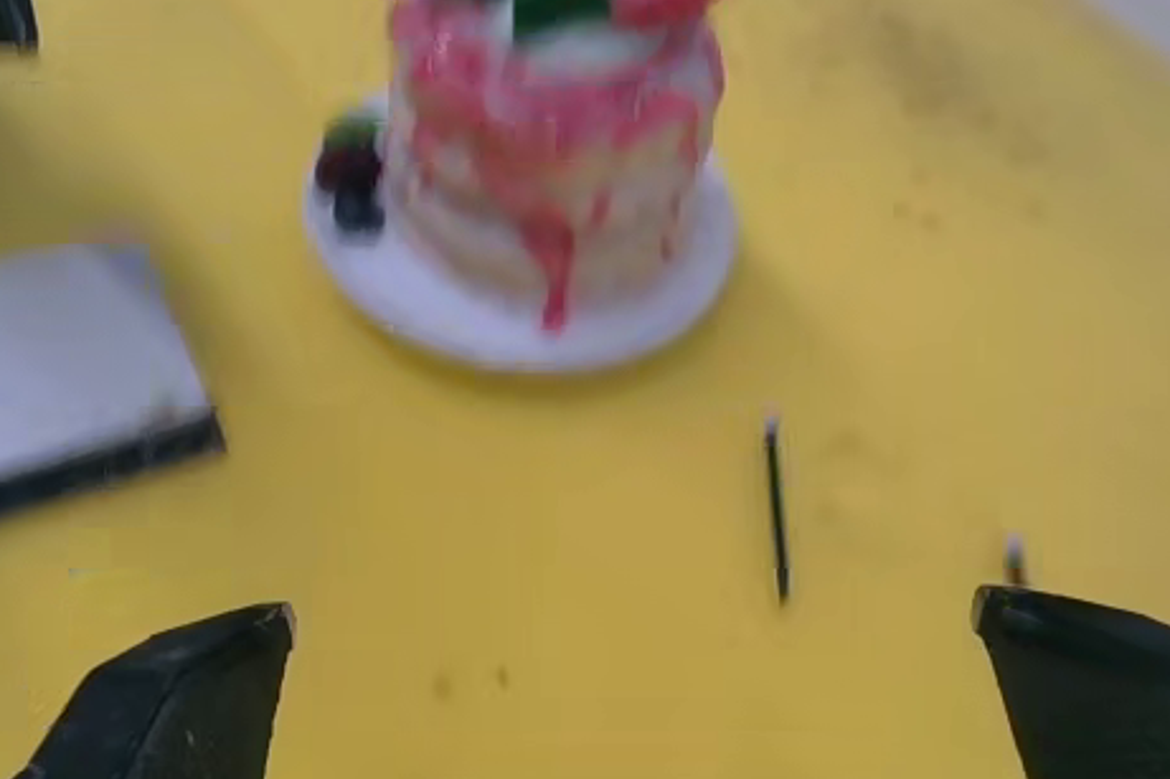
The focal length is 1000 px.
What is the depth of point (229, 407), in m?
0.25
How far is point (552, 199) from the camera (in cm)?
23.6
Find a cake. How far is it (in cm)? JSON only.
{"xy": [559, 72], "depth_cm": 22.3}
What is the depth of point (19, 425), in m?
0.24
